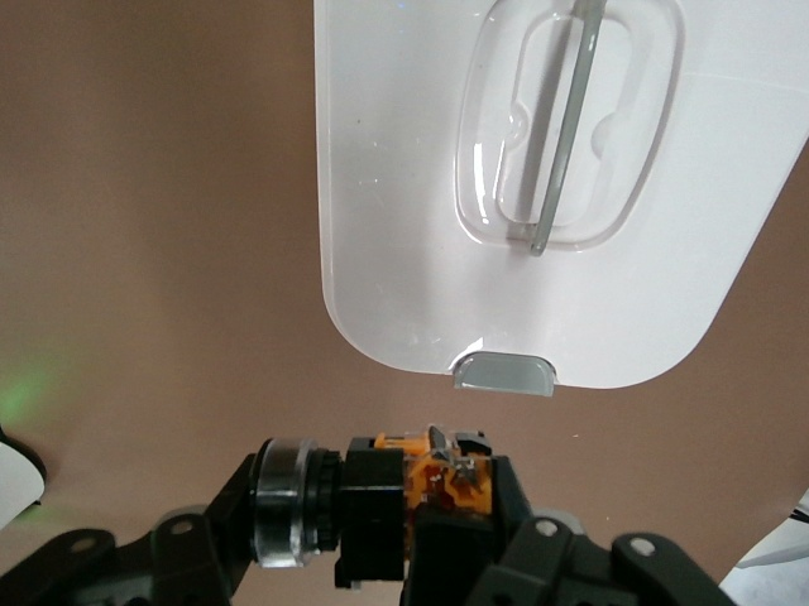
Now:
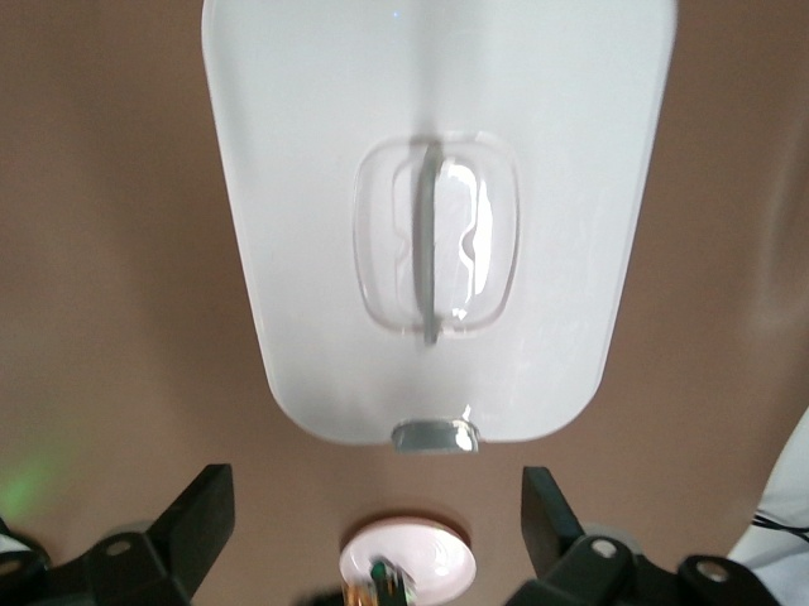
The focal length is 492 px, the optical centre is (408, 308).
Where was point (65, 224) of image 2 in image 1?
[91, 89]
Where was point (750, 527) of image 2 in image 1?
[786, 520]
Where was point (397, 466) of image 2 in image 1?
[425, 414]
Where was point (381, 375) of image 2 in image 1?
[458, 292]
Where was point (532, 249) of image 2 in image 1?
[675, 151]
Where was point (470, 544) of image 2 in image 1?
hidden
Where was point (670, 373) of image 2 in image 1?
[741, 344]
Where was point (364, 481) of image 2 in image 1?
[387, 426]
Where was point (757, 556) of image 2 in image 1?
[784, 550]
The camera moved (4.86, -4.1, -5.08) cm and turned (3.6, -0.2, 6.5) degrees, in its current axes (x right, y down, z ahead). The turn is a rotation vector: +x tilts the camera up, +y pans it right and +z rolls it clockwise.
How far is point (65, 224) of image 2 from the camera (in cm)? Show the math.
Match in image 1: (91, 89)
Lens distortion: small
Corrected for the turn = (91, 89) rotated by (-3.6, 0.2, -6.5) degrees = (80, 161)
Disparity in y = 161 - 224 = -63 px
Pixels from centre = 161 - 308 = -147 px
Depth = (focal length · move down - pixels from centre · move ahead) / disparity = (492 · (-4.1) - (-147) · (-5.08)) / (-63) = (-2017.2 - 746.76) / (-63) = -2763.96 / (-63) = 43.9 cm
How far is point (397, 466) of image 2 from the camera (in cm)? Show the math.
Match in image 1: (425, 414)
Lens distortion: small
Corrected for the turn = (425, 414) rotated by (-3.6, 0.2, -6.5) degrees = (441, 444)
Disparity in x = 441 - 397 = 44 px
Pixels from centre = 441 - 408 = 33 px
Depth = (focal length · move right - pixels from centre · move ahead) / disparity = (492 · 4.86 - 33 · (-5.08)) / 44 = (2391.12 - (-167.64)) / 44 = 2558.76 / 44 = 58.2 cm
